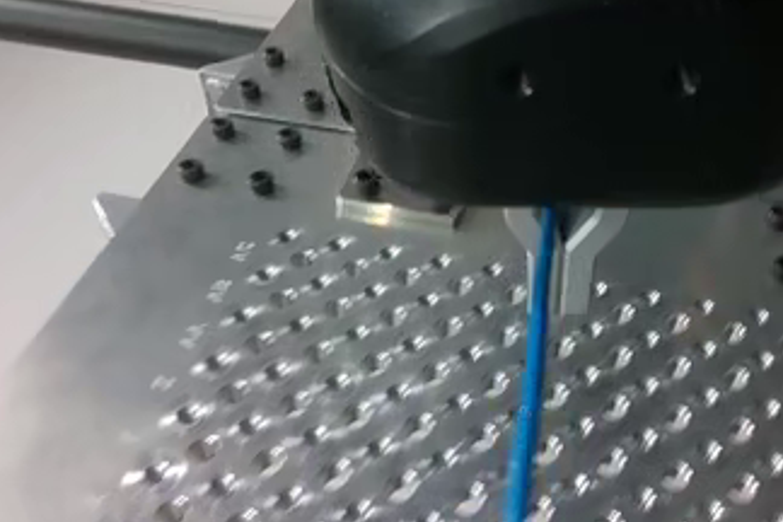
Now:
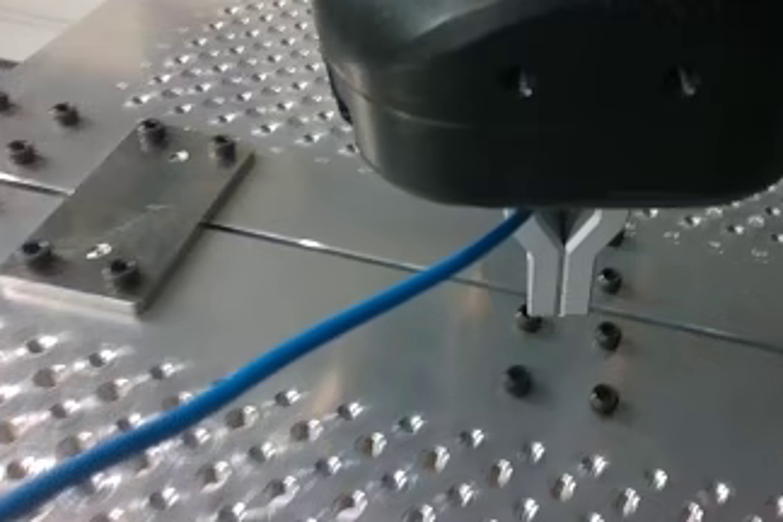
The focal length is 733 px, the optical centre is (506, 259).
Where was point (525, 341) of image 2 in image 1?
[778, 237]
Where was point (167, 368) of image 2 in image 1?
[495, 267]
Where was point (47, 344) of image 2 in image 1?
[394, 252]
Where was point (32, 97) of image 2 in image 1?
[299, 54]
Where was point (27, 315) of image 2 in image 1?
[371, 230]
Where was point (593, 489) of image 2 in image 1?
out of view
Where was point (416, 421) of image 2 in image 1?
[707, 304]
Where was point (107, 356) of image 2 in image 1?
[445, 260]
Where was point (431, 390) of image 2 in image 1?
[711, 279]
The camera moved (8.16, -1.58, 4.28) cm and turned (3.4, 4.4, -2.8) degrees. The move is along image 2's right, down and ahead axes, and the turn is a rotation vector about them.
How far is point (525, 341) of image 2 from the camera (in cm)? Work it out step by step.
Same point in image 1: (778, 237)
Lens distortion: small
With the camera's turn undone = (778, 237) rotated by (-3.4, -4.4, 2.8) degrees = (715, 292)
Disparity in x = 715 - 525 = 190 px
Pixels from centre = 715 - 506 = 209 px
Depth = (focal length * move right - pixels from centre * move ahead) / disparity = (733 * 8.16 - 209 * 4.28) / 190 = (5981.28 - 894.52) / 190 = 5086.76 / 190 = 26.8 cm
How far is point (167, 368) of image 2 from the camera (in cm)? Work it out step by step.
Same point in image 1: (495, 267)
Lens distortion: small
With the camera's turn undone = (495, 267) rotated by (-3.4, -4.4, 2.8) degrees = (437, 309)
Disparity in x = 437 - 167 = 270 px
Pixels from centre = 437 - 506 = -69 px
Depth = (focal length * move right - pixels from centre * move ahead) / disparity = (733 * 8.16 - (-69) * 4.28) / 270 = (5981.28 - (-295.32)) / 270 = 6276.6 / 270 = 23.2 cm
